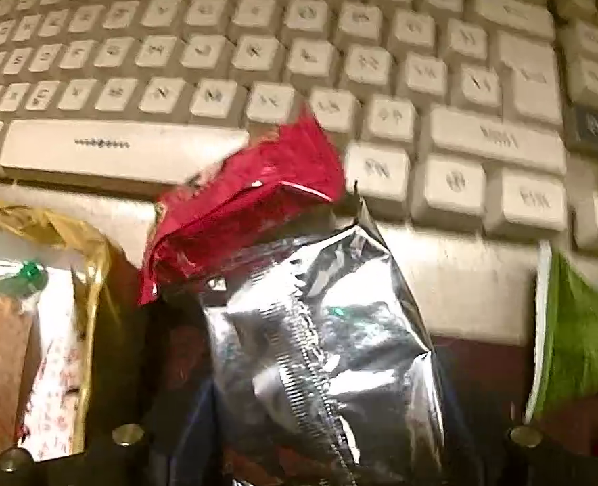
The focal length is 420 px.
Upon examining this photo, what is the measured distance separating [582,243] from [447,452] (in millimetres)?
79

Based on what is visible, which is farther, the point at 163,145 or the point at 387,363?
the point at 163,145

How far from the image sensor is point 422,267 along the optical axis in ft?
0.41

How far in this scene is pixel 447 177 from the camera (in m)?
0.11

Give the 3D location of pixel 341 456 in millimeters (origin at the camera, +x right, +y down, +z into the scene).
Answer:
(9, 48, 86)

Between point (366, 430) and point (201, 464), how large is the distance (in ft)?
0.12

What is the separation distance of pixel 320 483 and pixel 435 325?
0.195 ft

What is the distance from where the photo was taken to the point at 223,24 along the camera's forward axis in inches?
5.21

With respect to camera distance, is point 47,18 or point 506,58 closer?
point 506,58

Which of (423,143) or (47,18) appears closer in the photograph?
(423,143)

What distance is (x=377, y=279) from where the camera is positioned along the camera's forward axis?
9.5 cm

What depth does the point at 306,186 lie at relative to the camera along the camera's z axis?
0.09 m

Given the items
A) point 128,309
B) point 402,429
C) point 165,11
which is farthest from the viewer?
point 165,11

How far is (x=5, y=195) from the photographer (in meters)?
0.14

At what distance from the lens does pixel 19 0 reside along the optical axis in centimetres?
15.1

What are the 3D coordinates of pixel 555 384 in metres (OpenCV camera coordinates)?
(0.075, 0.041, 0.101)

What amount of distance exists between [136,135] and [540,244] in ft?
0.44

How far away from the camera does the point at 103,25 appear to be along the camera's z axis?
0.14m

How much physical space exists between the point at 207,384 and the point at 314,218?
0.05 metres

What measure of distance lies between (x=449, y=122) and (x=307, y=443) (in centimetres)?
9.7

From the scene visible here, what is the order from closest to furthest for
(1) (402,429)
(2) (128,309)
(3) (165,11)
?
(1) (402,429), (2) (128,309), (3) (165,11)

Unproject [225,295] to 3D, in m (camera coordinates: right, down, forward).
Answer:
(-0.017, 0.012, 0.097)

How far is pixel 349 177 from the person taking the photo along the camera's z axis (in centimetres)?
11.5
